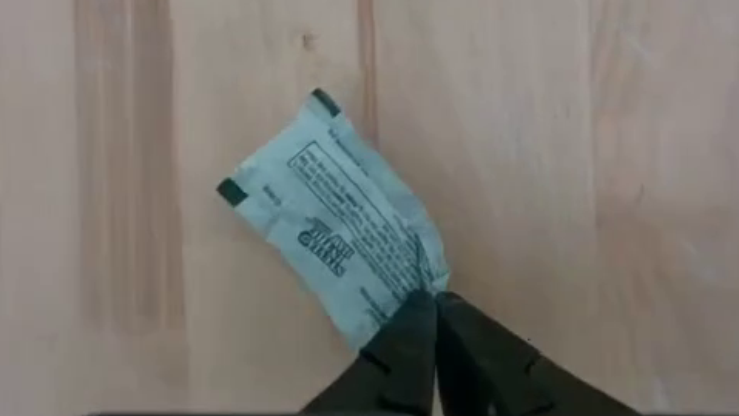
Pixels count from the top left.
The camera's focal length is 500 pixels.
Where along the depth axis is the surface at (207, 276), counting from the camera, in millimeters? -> approx. 124 mm
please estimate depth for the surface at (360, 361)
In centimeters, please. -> approx. 7.2 cm
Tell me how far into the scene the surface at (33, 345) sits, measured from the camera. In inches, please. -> approx. 5.1 in
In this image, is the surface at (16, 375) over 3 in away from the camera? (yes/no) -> yes
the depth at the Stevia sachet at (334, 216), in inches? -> approx. 4.5 in
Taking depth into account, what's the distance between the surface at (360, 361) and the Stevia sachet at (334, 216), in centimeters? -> approx. 4.8 cm
